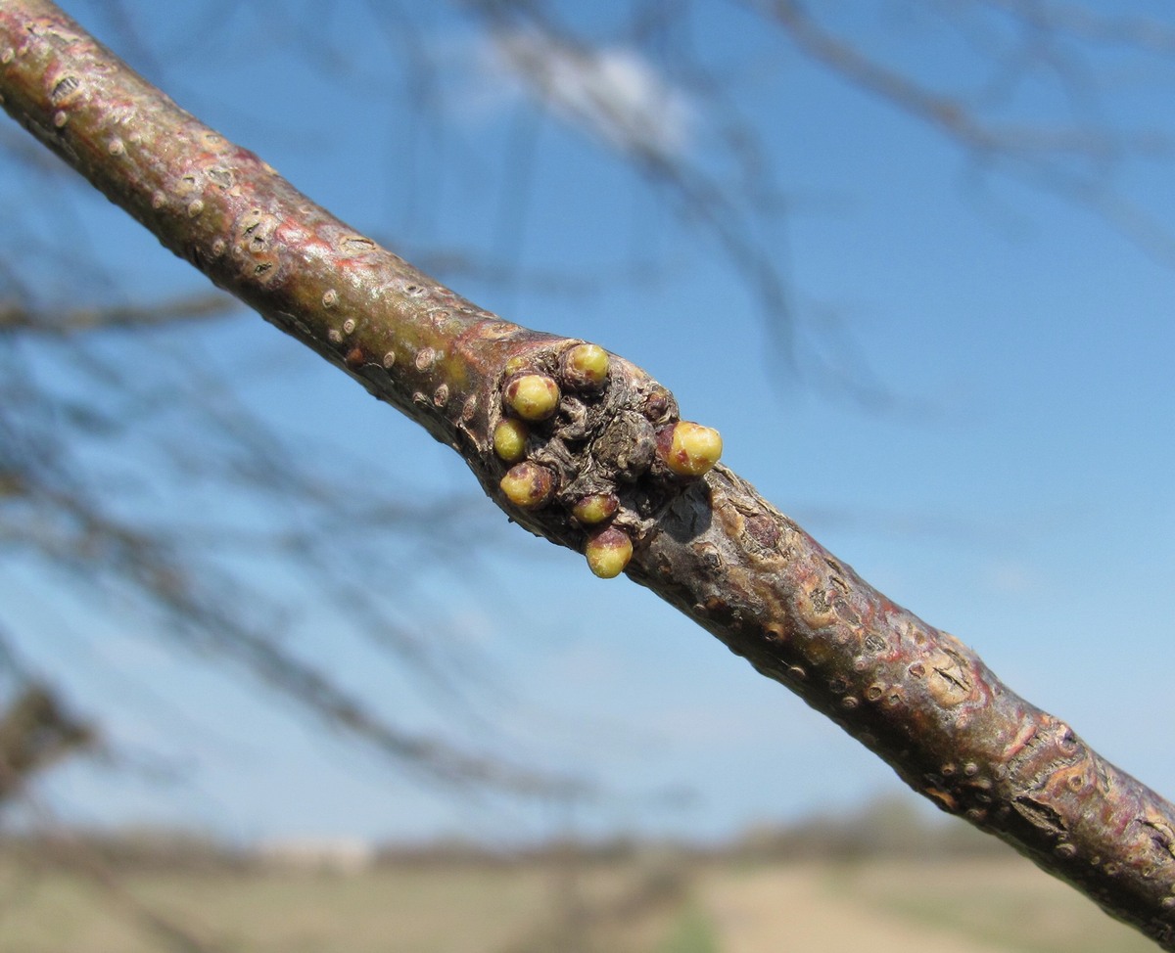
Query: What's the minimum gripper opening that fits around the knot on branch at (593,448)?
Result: 1.3 cm.
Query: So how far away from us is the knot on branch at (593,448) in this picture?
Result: 9.5 cm.
